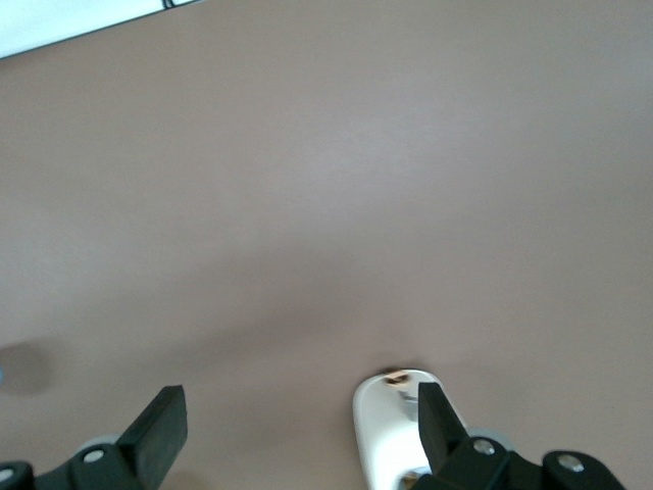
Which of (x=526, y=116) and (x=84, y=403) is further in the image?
(x=84, y=403)

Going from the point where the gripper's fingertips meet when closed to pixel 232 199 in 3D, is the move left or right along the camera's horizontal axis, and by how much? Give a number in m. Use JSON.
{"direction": "left", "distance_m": 0.134}

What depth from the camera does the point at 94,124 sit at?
0.57 metres

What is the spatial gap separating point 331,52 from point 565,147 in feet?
1.23

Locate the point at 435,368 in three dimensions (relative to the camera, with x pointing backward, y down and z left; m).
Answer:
(-0.629, 0.194, -0.169)

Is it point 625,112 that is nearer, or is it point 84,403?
point 625,112

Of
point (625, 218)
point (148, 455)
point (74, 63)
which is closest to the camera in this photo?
point (148, 455)

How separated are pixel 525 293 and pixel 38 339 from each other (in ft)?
2.53

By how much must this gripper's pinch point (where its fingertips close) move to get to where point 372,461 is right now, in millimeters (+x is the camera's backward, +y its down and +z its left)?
(-304, 197, -63)

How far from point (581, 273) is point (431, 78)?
14.91 inches

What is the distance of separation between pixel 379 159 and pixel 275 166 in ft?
0.50

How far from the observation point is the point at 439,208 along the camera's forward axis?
0.60 metres

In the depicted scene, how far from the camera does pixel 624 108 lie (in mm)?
578

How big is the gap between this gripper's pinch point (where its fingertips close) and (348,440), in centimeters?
54.7

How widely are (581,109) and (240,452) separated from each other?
753 mm

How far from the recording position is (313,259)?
1.984 ft

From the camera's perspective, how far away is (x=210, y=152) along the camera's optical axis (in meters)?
0.58

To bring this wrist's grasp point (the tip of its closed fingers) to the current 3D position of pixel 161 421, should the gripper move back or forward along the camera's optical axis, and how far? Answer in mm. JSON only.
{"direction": "back", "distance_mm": 37}

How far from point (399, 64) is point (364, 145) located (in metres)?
0.12

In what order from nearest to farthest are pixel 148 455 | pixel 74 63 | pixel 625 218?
pixel 148 455 → pixel 74 63 → pixel 625 218

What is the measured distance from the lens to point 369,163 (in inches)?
23.13

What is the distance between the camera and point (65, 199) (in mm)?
588

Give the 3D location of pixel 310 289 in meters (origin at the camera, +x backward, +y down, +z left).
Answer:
(-0.611, 0.066, 0.028)

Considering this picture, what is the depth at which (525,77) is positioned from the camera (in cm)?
57.1

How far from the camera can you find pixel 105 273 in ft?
1.98

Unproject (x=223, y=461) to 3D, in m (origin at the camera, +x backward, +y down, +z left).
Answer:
(-0.648, 0.356, 0.174)

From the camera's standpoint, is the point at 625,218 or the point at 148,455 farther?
the point at 625,218
